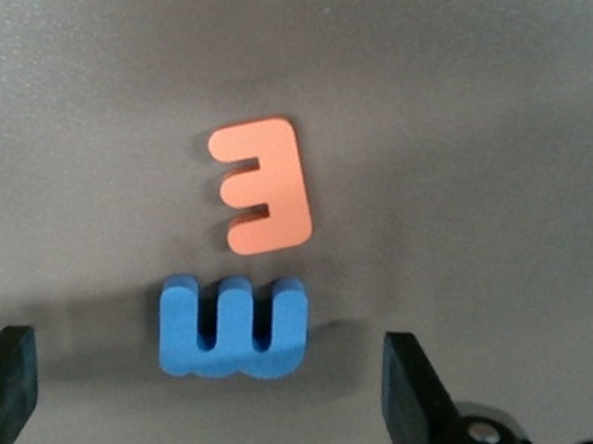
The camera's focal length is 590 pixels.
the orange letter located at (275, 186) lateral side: right
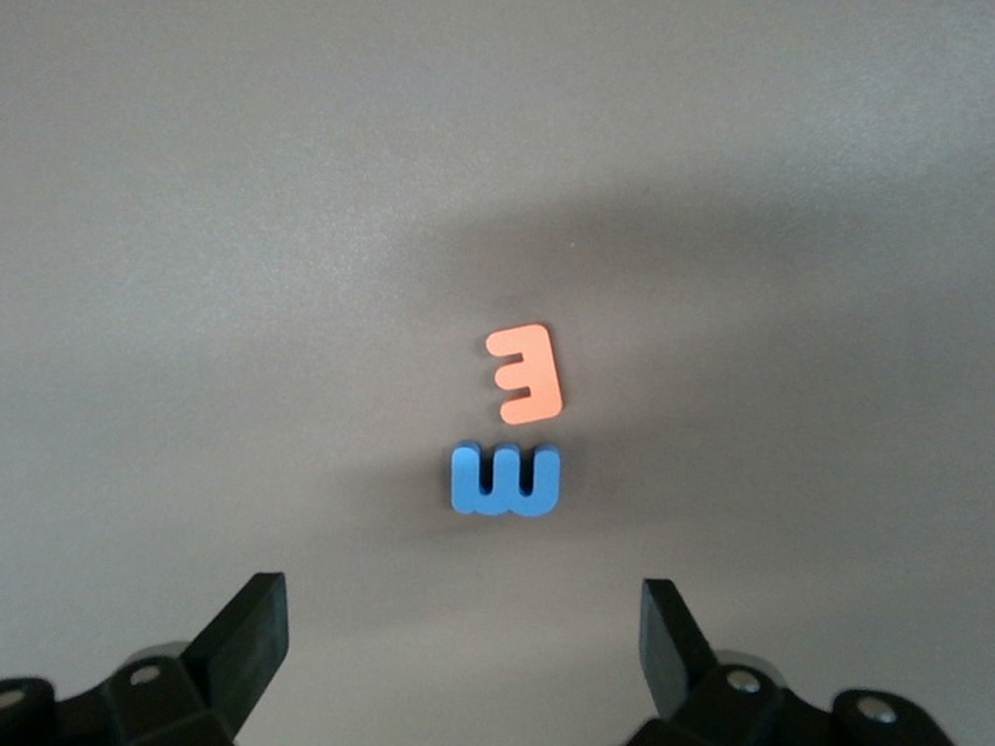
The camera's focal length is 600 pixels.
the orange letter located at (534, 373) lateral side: right
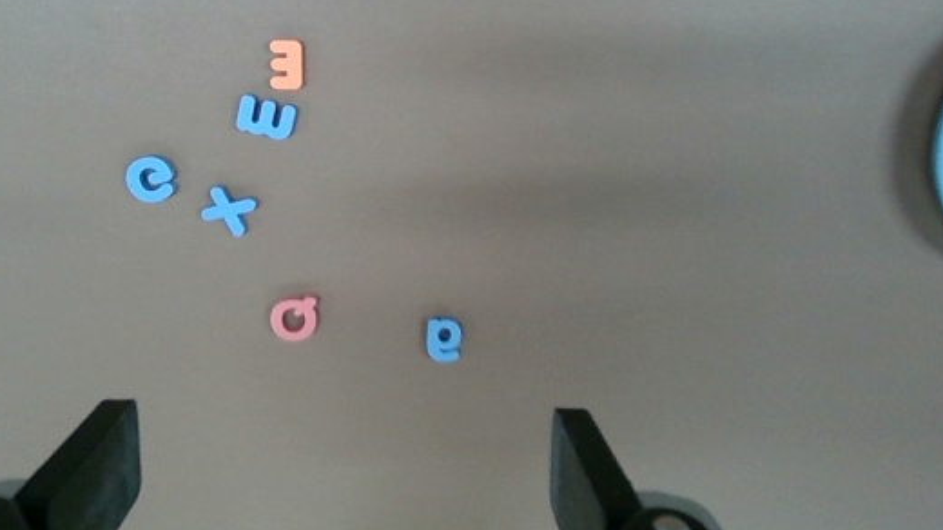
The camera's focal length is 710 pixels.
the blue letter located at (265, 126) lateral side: left
